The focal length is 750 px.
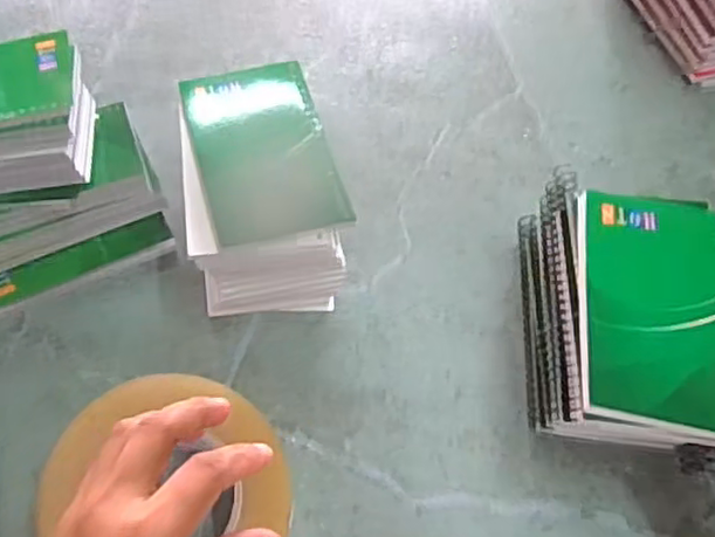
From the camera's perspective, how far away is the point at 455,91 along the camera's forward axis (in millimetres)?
618

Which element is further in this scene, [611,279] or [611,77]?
[611,77]

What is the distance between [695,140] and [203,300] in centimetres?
39.2

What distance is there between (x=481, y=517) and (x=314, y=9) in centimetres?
43.6

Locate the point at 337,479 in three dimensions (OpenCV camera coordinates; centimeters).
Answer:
(-1.3, 12.6, 45.7)

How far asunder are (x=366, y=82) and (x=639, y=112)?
8.39 inches

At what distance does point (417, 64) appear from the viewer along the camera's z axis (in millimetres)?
628

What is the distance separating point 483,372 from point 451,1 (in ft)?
1.12

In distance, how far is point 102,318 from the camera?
0.50 metres

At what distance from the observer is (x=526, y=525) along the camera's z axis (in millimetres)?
454

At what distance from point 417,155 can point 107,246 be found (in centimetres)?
24.1

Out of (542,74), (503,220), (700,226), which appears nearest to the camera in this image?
(700,226)

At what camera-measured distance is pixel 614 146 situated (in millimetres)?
597

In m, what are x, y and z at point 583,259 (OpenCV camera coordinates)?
(0.122, -0.005, 0.433)

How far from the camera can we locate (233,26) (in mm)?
642

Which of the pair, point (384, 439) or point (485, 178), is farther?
point (485, 178)

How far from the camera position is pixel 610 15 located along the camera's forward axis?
2.203 feet

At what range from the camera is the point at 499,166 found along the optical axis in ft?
1.92

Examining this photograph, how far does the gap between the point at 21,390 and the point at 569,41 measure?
1.674 feet

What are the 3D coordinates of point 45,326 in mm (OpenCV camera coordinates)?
(-211, 40, 488)

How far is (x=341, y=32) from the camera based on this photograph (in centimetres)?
64.1

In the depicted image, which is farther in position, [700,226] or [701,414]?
[700,226]

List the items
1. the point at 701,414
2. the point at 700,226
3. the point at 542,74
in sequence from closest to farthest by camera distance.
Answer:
the point at 701,414
the point at 700,226
the point at 542,74
